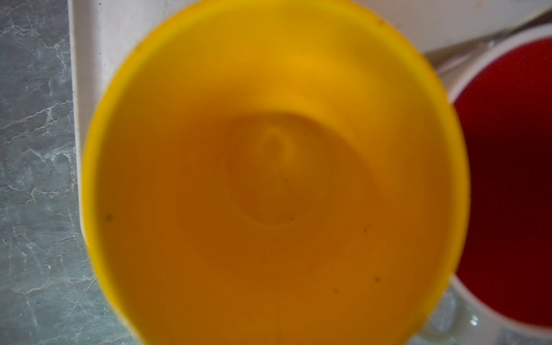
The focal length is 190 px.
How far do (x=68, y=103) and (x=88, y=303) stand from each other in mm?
143

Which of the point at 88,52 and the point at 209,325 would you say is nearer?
the point at 209,325

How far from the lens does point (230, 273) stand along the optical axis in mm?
82

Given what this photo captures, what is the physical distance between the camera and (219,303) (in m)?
0.069

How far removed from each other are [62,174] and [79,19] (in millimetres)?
103

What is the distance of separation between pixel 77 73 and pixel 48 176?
0.077 m

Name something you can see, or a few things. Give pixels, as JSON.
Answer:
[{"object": "yellow mug", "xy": [274, 179]}, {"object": "red-lined mug", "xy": [508, 167]}]

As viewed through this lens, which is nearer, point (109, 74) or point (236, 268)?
point (236, 268)

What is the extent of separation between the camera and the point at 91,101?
0.135 m

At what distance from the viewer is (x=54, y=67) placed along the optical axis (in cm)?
14.3

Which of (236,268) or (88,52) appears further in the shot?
(88,52)

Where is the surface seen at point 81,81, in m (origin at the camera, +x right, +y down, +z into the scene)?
(-0.130, -0.054, 0.131)

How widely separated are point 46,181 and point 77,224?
3.8 cm

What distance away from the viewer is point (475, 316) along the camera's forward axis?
0.461ft

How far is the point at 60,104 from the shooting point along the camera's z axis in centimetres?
14.4

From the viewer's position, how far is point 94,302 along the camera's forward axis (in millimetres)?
148

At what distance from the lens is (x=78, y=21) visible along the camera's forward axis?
5.10 inches

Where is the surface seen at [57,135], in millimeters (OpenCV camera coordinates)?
(-161, -22, 145)
